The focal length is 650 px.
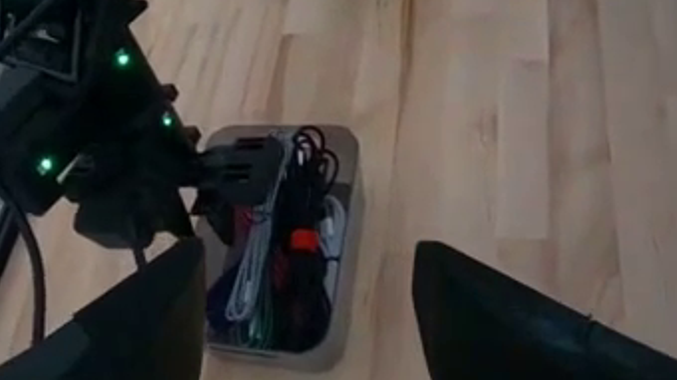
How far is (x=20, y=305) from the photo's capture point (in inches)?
24.23

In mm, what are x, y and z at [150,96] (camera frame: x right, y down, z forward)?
(-126, -63, 418)

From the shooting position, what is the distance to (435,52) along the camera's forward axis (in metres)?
0.68

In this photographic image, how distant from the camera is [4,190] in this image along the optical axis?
35.5 centimetres

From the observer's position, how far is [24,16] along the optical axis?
0.35 m

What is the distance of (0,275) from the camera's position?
2.089 feet

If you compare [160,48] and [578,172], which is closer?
[578,172]

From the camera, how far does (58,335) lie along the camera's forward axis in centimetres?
6.8

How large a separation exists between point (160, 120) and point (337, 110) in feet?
0.86

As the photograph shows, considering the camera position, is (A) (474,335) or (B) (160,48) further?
(B) (160,48)

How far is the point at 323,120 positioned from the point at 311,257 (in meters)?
0.18

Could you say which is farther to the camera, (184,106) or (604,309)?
(184,106)

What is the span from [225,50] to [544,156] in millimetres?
365

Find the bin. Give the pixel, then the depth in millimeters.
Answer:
(285, 247), 535 millimeters

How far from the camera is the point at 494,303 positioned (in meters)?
0.08

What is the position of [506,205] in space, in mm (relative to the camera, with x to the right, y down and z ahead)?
(142, 13, 579)

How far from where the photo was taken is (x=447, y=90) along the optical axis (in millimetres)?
651

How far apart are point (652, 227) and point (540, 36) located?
22.1cm
